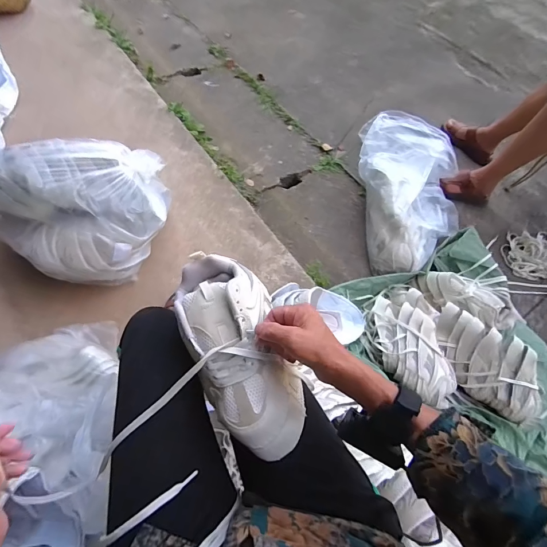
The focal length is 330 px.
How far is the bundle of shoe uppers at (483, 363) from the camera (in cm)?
72.2
